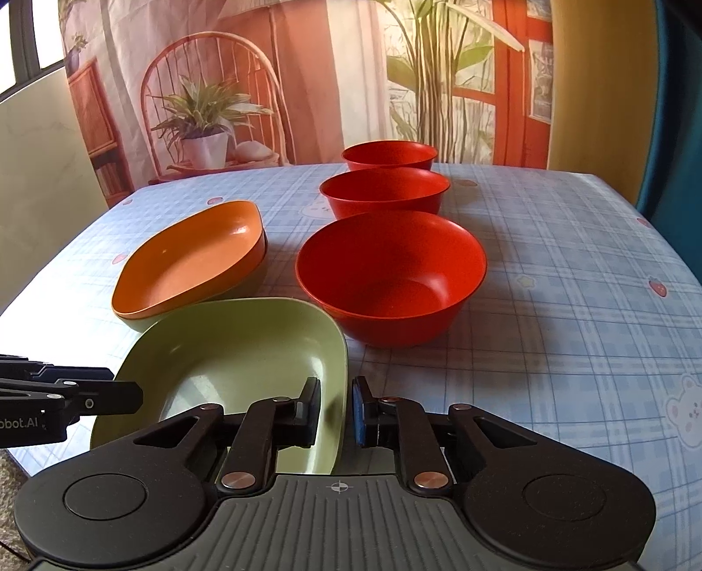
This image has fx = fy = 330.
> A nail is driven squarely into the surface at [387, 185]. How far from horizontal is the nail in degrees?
Roughly 32°.
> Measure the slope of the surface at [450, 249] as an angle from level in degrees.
Roughly 63°.
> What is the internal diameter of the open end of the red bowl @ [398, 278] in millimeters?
Roughly 112 mm.
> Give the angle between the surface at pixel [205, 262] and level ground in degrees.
Roughly 7°.
